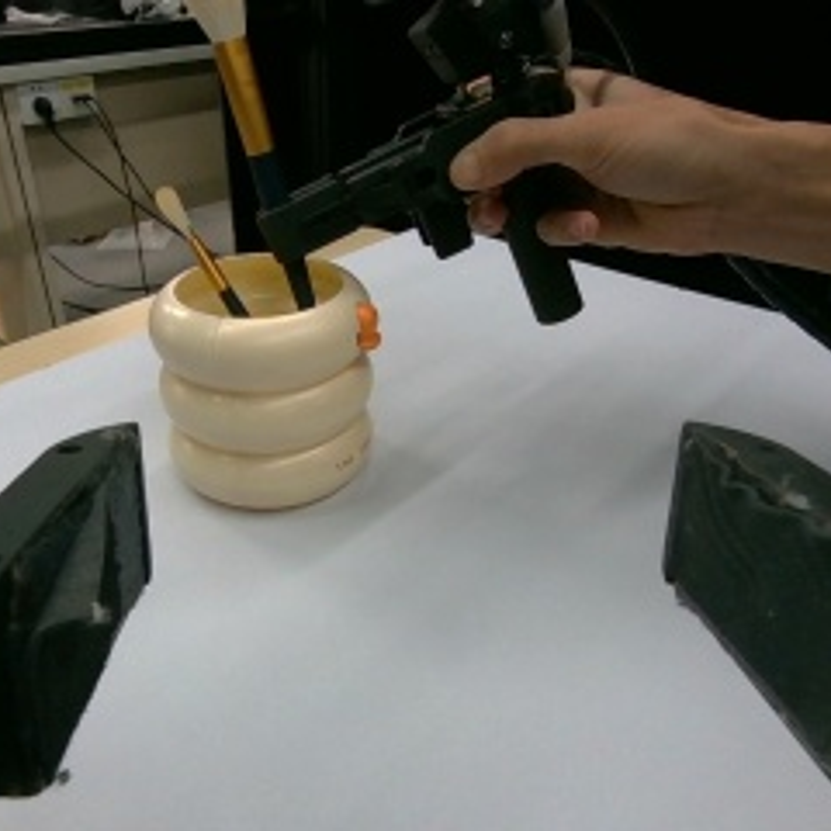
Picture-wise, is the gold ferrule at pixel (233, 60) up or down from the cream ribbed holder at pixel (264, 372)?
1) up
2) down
1
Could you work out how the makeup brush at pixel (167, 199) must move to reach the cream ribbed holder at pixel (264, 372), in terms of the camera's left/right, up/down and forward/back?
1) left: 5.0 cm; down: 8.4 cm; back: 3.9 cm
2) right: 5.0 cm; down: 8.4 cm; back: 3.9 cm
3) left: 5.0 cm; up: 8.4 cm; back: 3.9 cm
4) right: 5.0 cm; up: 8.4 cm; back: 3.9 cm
2
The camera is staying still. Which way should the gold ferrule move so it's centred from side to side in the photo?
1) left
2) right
2
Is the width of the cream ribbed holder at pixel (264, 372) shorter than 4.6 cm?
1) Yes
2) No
2
